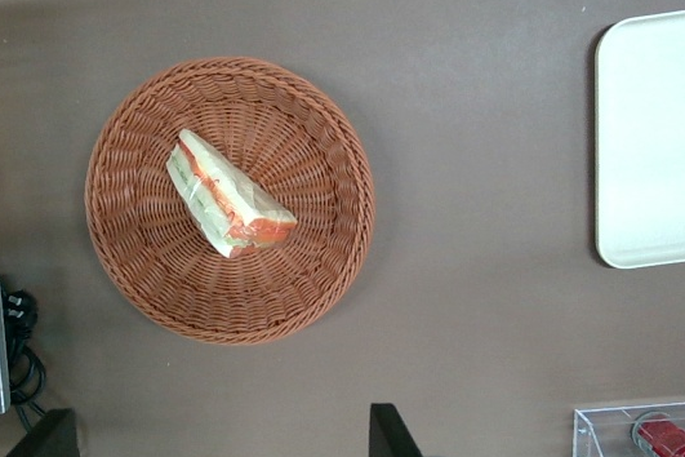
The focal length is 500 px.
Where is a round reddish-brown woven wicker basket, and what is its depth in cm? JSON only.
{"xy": [139, 271], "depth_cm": 54.2}
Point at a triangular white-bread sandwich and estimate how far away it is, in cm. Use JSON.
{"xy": [227, 196], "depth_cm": 44.6}
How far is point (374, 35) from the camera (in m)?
0.52
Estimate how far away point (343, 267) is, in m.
0.52
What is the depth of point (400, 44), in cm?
51.9
